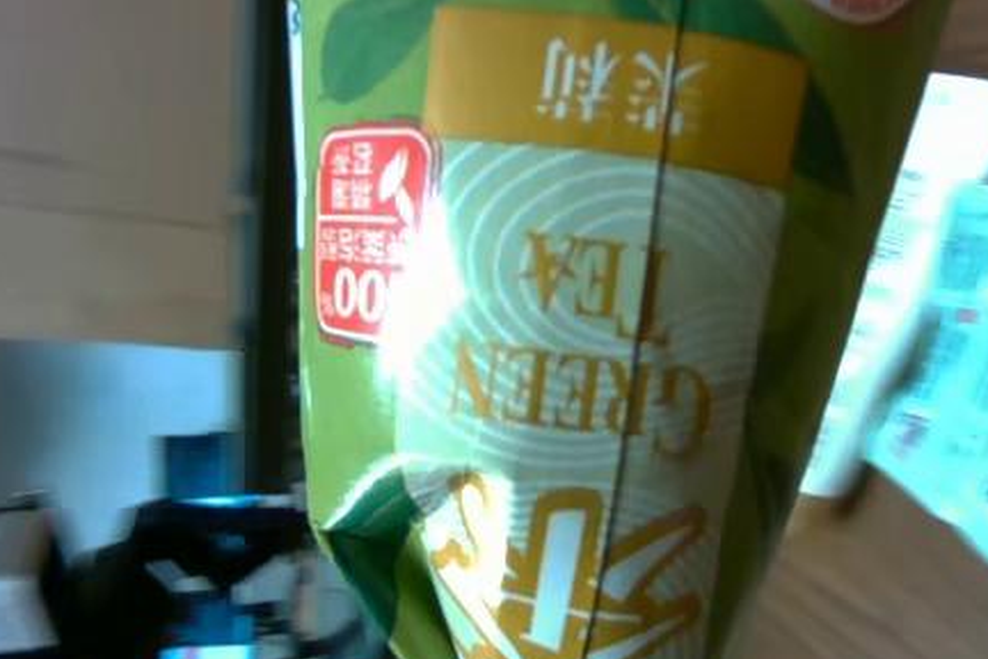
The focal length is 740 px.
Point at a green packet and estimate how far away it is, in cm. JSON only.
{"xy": [602, 163], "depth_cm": 5.6}
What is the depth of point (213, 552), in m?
0.386
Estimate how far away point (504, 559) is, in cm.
6.2
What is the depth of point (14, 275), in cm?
81.4
